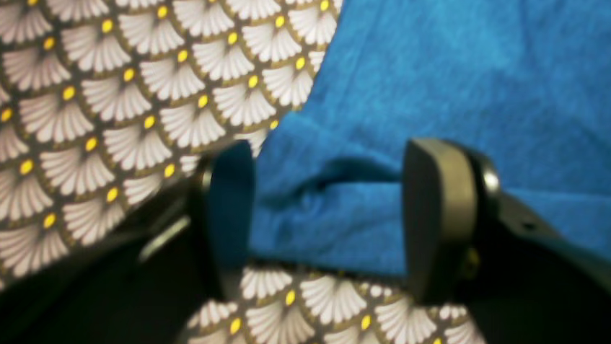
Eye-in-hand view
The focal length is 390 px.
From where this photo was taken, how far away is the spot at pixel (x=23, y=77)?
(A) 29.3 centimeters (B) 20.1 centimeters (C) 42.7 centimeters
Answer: (B)
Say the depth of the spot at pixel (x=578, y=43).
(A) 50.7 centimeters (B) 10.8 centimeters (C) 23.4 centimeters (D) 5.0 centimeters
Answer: (C)
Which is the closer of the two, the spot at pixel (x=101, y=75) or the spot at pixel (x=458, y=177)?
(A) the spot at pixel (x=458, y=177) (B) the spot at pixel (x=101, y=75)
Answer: (A)
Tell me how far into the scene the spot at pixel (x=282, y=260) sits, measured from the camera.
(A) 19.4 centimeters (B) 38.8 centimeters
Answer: (A)
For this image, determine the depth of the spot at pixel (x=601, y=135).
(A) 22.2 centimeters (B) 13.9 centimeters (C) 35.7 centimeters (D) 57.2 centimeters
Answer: (A)
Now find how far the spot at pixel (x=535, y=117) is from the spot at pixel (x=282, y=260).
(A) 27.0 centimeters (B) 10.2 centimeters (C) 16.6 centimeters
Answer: (C)
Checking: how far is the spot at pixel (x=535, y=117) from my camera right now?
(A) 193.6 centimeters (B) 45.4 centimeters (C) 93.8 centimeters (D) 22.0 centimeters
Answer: (D)
